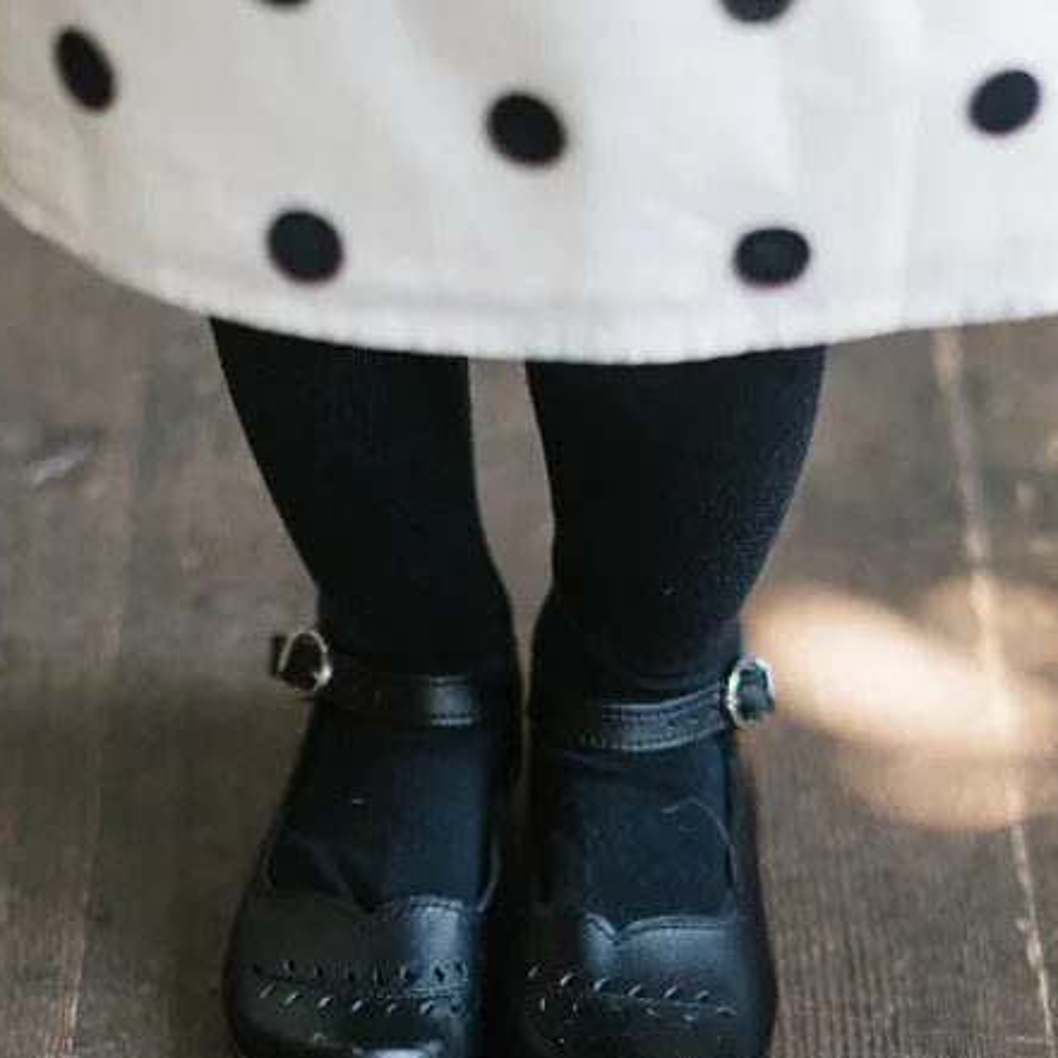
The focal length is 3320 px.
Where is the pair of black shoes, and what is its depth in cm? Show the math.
Position in the image: (509, 941)
Endpoints: (229, 956), (766, 922)
Apparent size = sqrt((766 - 229)^2 + (956 - 922)^2) = 538 px
Actual size: about 14.3 cm
Distance = focal length * actual size / apparent size = 3320 * 14.3 / 538 = 88.2 cm
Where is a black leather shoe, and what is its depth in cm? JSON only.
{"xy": [353, 956], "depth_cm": 88.7}
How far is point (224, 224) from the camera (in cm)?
71.9
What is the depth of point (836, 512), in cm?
105.8
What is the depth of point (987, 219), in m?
0.71
